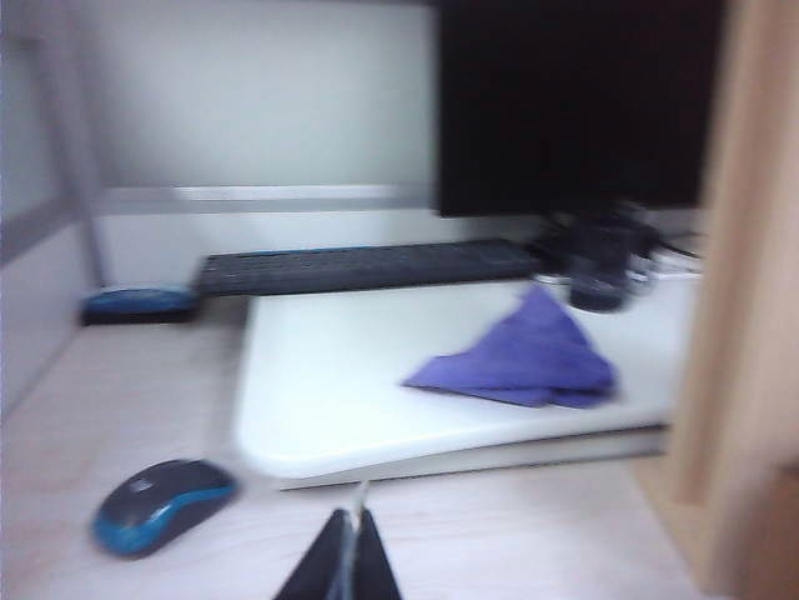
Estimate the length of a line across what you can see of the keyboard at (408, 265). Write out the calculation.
Real size ≈ 43.3 cm
Edge pixels: (198, 276), (535, 259)
Apparent size = √((535 − 198)² + (276 − 259)²) = 337 px
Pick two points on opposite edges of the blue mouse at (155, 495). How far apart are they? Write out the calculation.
Real size ≈ 4.9 cm
Edge pixels: (141, 472), (180, 533)
Apparent size = √((180 − 141)² + (533 − 472)²) = 72 px
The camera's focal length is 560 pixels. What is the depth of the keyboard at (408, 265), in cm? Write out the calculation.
Depth = focal length × real size / apparent size = 560 × 43.3 / 337 = 72.0 cm
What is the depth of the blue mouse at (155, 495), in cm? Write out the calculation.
Depth = focal length × real size / apparent size = 560 × 4.9 / 72 = 38.1 cm
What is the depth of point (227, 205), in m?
0.782
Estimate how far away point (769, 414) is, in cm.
31.3
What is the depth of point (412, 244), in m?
0.843
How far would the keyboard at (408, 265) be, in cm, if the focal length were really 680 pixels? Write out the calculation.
Depth = focal length × real size / apparent size = 680 × 43.3 / 337 = 87.4 cm
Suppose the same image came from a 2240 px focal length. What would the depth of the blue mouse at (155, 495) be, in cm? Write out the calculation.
Depth = focal length × real size / apparent size = 2240 × 4.9 / 72 = 152.4 cm
